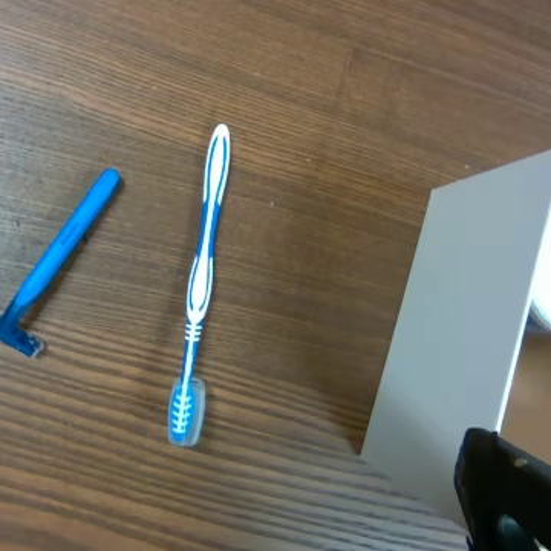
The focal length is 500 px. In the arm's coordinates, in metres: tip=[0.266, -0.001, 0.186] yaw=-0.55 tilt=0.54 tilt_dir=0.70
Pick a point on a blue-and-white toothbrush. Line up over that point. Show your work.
Blue-and-white toothbrush: pixel (187, 398)
Spot straight below the gripper: (154, 352)
Error right in the picture ≈ 0.017 m
Error up in the picture ≈ -0.024 m
Picture right, in the arm's axes = (cos(yaw), sin(yaw)) = (cos(-0.55), sin(-0.55)) = (0.853, -0.523)
Picture up, in the arm's axes = (-sin(yaw), cos(yaw)) = (0.523, 0.853)
Move = error right × picture right + error up × picture up = 0.017 × (0.853, -0.523) + (-0.024) × (0.523, 0.853) = (0.002, -0.029) m
Goal = tip + move = (0.266, -0.001) + (0.002, -0.029) = (0.268, -0.030) m
Distance to move = √(0.002² + (-0.029)²) = 0.029 m
Lined up before moving (within 0.02 m)? 0.029 ≥ 0.02, so no
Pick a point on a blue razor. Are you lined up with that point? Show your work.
Blue razor: pixel (0, 326)
Spot straight below the gripper: (154, 352)
Error right in the picture ≈ -0.083 m
Error up in the picture ≈ 0.015 m
Picture right, in the arm's axes = (cos(yaw), sin(yaw)) = (cos(-0.55), sin(-0.55)) = (0.853, -0.523)
Picture up, in the arm's axes = (-sin(yaw), cos(yaw)) = (0.523, 0.853)
Move = error right × picture right + error up × picture up = -0.083 × (0.853, -0.523) + 0.015 × (0.523, 0.853) = (-0.063, 0.056) m
Goal = tip + move = (0.266, -0.001) + (-0.063, 0.056) = (0.203, 0.055) m
Distance to move = √((-0.063)² + 0.056²) = 0.084 m
Lined up (within 0.02 m)? 0.084 ≥ 0.02, so no
